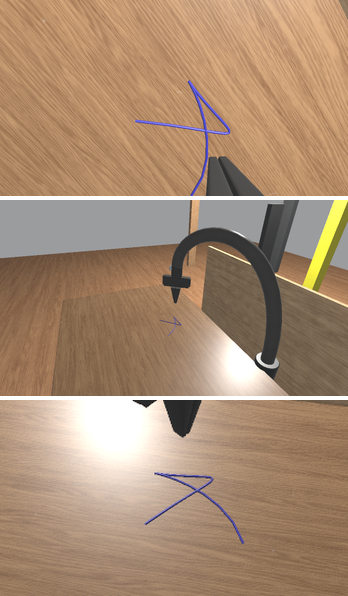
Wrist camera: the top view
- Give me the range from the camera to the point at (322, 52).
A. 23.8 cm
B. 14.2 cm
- A
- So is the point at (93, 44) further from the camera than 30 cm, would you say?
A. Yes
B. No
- B
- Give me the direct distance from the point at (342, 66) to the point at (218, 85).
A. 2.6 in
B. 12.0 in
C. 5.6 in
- C
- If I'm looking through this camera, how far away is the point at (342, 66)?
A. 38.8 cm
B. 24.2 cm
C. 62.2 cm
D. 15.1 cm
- B
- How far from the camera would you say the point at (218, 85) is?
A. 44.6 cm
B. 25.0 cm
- B
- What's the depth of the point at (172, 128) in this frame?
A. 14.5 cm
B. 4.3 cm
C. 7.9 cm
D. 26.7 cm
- D
